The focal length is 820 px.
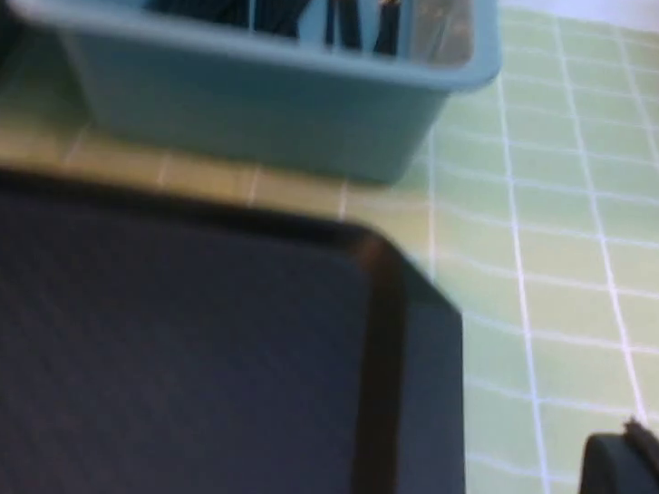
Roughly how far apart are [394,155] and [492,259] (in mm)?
74

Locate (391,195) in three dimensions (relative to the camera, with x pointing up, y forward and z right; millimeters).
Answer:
(28, 445, 33)

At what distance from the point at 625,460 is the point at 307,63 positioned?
29.3 cm

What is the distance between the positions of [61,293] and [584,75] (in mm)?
378

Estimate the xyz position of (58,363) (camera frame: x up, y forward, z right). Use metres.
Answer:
(-0.047, 0.338, -0.109)

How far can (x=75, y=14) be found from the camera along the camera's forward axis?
0.372 meters

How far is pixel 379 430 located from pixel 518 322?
0.335ft

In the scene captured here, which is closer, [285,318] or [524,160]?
[285,318]

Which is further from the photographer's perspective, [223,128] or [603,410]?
[223,128]

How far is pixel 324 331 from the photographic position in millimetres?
365

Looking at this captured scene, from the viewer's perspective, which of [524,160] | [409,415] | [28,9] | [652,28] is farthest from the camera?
[652,28]

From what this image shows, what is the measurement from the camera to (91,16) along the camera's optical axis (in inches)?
14.58

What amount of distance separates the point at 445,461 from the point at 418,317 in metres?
0.070

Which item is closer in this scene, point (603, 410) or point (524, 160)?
point (603, 410)

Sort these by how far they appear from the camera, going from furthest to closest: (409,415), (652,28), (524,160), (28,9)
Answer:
1. (652,28)
2. (524,160)
3. (28,9)
4. (409,415)

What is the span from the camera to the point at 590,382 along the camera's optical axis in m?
0.360

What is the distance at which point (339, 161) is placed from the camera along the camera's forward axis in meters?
0.438

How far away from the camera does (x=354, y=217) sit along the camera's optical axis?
42.9cm

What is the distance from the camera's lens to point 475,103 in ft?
1.715

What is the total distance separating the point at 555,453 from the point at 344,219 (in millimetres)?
162

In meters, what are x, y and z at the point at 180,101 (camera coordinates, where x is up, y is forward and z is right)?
(0.071, 0.412, -0.073)

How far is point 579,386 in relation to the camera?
35.7 centimetres

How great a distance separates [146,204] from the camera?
40.4cm
